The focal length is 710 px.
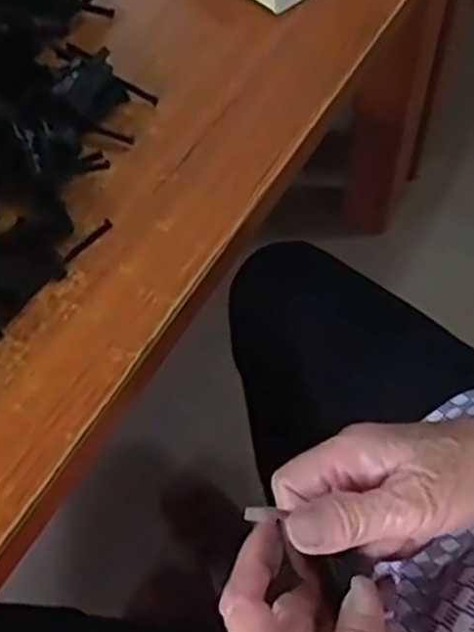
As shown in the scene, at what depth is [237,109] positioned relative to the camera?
0.516 metres

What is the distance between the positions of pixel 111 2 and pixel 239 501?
632 mm

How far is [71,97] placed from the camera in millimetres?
493

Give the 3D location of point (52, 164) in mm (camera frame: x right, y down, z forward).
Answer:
(-123, -101, 472)

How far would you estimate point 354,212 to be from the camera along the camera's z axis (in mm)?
1197

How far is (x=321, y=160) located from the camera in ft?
3.811

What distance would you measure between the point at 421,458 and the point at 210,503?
667mm

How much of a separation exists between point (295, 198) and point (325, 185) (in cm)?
5.6

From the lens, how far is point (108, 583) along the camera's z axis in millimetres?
886

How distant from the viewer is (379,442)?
32.5cm

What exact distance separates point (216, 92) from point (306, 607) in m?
0.359

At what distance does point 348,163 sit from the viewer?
115.7cm

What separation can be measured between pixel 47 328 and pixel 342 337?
0.309m

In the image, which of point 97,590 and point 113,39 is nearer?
point 113,39

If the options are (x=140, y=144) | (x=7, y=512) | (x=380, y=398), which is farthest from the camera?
(x=380, y=398)

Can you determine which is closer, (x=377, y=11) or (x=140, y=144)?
(x=140, y=144)

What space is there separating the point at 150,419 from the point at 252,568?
700mm

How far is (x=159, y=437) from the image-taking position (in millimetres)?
1005

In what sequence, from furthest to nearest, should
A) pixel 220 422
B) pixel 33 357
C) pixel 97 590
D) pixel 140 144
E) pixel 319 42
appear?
pixel 220 422, pixel 97 590, pixel 319 42, pixel 140 144, pixel 33 357

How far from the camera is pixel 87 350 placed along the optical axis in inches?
16.26

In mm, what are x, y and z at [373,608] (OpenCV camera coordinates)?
(60, 127, 317)

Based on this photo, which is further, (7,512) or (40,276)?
(40,276)

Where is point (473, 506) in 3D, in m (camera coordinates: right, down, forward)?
(0.102, 0.081, 0.307)
